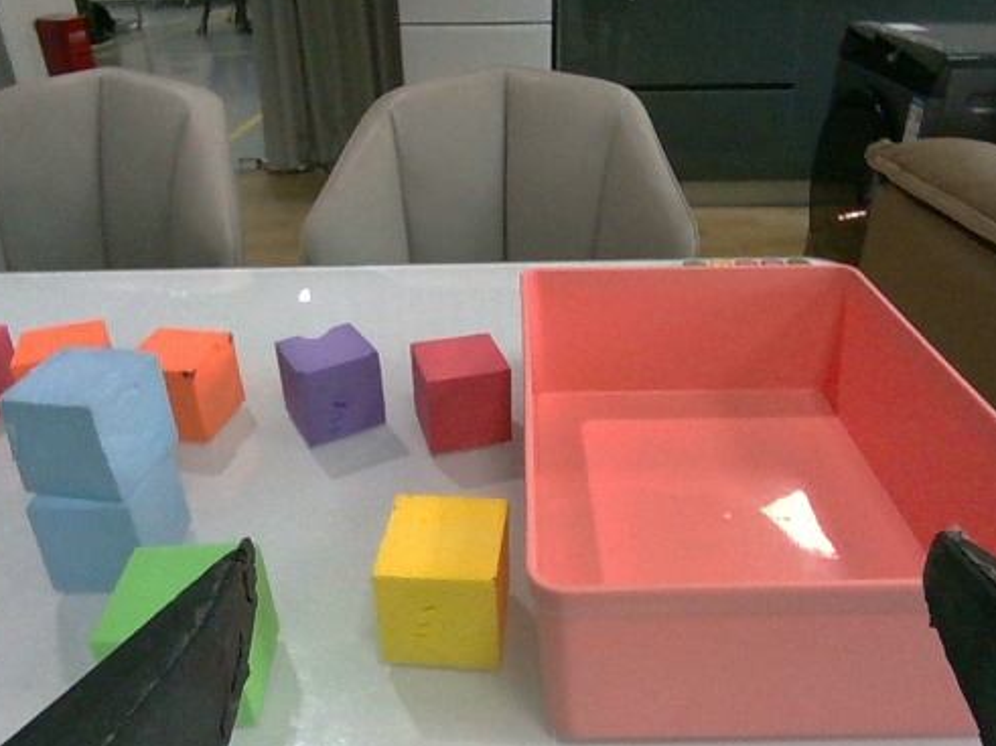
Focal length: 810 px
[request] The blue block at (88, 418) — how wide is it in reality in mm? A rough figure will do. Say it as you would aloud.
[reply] eighty-five millimetres
